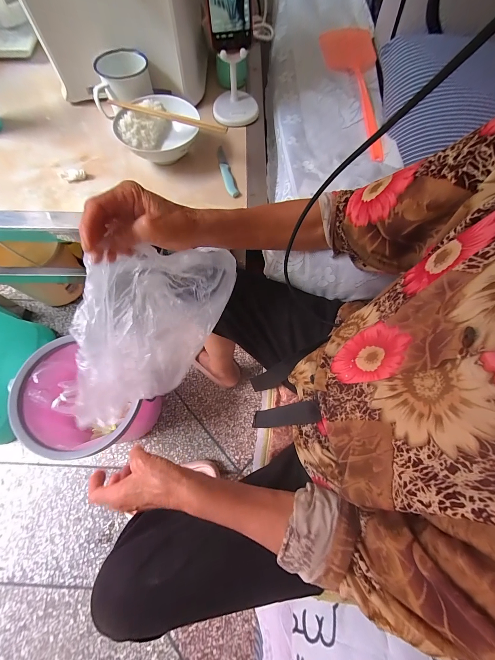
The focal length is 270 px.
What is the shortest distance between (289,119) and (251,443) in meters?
0.854

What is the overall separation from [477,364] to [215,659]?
93.2 centimetres

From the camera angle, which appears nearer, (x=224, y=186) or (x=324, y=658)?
(x=324, y=658)

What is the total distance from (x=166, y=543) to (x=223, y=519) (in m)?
0.082

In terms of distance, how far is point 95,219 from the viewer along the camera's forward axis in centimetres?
25.9

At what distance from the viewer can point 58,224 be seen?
0.466 meters

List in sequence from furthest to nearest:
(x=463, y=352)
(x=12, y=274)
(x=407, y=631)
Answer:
(x=12, y=274)
(x=407, y=631)
(x=463, y=352)

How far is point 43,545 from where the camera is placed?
717 mm

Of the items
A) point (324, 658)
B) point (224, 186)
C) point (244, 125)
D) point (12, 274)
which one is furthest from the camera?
point (12, 274)

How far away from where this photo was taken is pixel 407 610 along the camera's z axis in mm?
231

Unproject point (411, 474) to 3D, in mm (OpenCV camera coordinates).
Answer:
(137, 121, 223)

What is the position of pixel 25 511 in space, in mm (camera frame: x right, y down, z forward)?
(-621, 507, 743)

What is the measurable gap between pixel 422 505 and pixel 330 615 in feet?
0.989

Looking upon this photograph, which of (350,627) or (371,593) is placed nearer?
(371,593)

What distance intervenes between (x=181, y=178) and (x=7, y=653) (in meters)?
1.166

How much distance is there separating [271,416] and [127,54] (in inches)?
28.80

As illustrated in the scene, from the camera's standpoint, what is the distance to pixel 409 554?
0.224 m

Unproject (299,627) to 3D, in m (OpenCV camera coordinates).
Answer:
(0.071, 0.405, 0.363)

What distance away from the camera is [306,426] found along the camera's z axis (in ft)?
1.244

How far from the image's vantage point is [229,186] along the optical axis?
0.507m

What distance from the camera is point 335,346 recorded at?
36.9 cm

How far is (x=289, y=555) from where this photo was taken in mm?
281

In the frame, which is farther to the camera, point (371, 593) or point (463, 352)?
point (371, 593)
